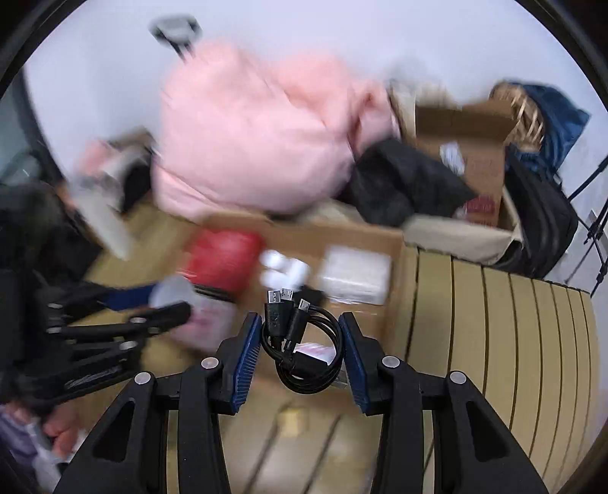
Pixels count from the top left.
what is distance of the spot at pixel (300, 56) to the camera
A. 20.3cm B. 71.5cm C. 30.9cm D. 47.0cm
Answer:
D
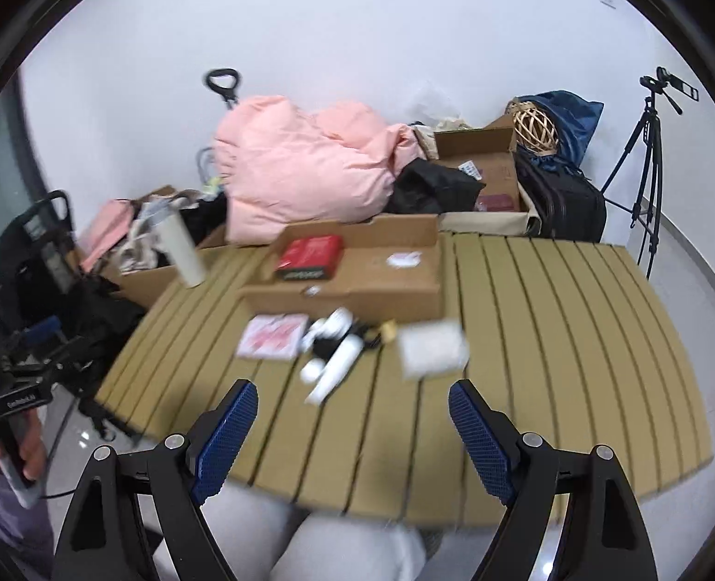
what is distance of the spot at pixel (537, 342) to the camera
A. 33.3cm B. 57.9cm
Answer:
A
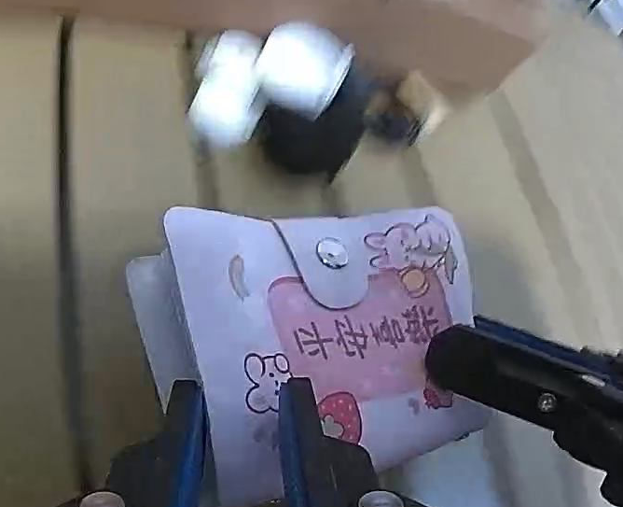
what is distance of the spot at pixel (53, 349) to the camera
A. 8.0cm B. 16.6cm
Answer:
B
